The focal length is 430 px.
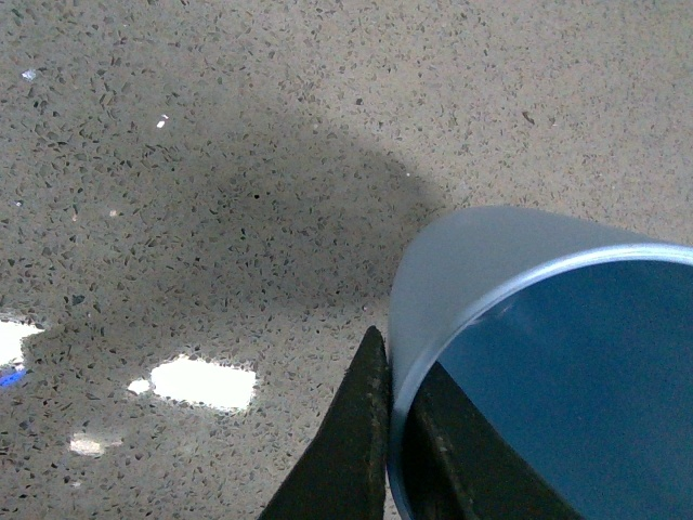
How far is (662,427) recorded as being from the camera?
0.113m

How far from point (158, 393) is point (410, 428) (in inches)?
4.73

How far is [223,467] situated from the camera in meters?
0.175

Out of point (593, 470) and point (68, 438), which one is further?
point (68, 438)

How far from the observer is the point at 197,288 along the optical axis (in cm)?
16.6

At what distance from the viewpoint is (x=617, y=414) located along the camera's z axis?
0.408 ft

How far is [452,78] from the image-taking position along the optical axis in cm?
21.5

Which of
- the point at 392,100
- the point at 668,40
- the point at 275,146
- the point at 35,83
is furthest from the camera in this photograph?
the point at 668,40

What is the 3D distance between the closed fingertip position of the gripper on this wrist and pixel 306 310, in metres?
0.090

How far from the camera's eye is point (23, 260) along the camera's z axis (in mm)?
140

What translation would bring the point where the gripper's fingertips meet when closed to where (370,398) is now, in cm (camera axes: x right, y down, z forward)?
(-0.5, 0.1, -2.8)

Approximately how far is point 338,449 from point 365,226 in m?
0.142

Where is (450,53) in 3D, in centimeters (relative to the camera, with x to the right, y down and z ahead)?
(5.2, -10.6, 21.4)

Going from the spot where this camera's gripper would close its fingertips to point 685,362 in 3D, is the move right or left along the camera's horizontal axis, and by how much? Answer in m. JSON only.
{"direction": "right", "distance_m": 0.078}

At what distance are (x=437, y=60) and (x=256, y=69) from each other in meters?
0.093

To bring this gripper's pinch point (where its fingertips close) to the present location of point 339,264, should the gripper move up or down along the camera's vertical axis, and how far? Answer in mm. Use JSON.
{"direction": "up", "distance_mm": 22}

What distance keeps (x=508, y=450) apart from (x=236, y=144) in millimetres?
145

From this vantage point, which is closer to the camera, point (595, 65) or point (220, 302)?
point (220, 302)

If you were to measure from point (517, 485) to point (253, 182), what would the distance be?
0.144m

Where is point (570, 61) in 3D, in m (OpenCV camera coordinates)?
(0.134, -0.123, 0.257)

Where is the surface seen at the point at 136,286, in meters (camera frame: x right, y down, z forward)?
(-0.076, 0.007, 0.156)

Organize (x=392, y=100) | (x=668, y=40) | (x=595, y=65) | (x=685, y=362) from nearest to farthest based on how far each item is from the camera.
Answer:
(x=685, y=362), (x=392, y=100), (x=595, y=65), (x=668, y=40)

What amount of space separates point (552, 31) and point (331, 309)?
0.207m

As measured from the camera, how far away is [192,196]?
0.534 ft

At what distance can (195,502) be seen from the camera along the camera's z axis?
17.1 centimetres

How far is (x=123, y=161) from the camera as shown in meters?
0.152

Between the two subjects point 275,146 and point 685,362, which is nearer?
point 685,362
